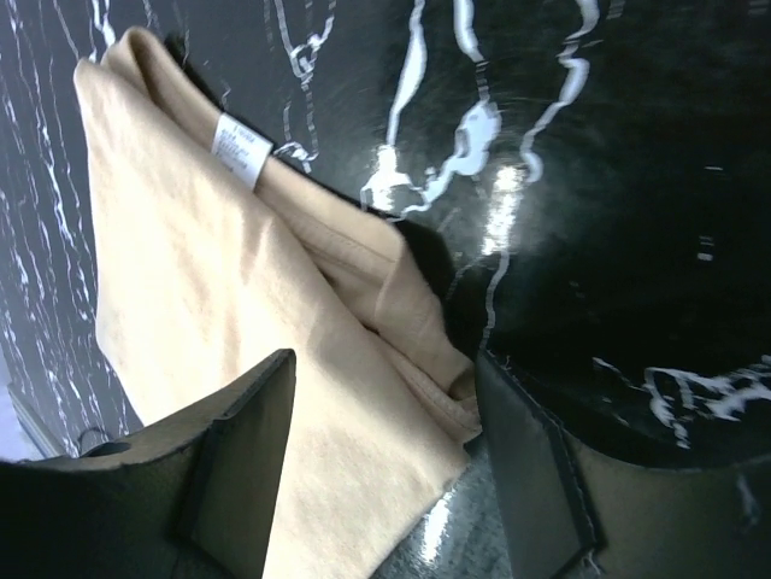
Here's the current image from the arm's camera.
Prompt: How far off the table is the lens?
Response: 4.8 inches.

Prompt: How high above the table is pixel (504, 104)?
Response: 0.0 inches.

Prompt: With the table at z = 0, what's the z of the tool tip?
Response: 0.9 inches.

